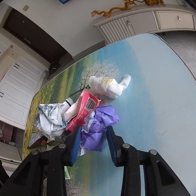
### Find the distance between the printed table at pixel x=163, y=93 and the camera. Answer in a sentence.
Seen from the camera, the printed table at pixel x=163, y=93 lies at a depth of 10.8 cm.

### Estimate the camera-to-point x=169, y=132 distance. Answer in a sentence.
The distance between the lens and point x=169, y=132 is 8.2 cm.

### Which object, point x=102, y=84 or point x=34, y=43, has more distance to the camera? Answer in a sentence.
Between point x=102, y=84 and point x=34, y=43, the greater distance from the camera belongs to point x=34, y=43.

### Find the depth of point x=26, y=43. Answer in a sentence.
Along the camera's viewing axis, point x=26, y=43 is 142.9 cm out.

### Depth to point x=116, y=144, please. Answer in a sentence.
The camera is separated from point x=116, y=144 by 7.7 cm.

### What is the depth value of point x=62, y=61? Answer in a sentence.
Relative to the camera, point x=62, y=61 sits at a depth of 178.6 cm.

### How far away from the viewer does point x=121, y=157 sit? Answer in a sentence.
The camera sees point x=121, y=157 at a depth of 6.4 cm.

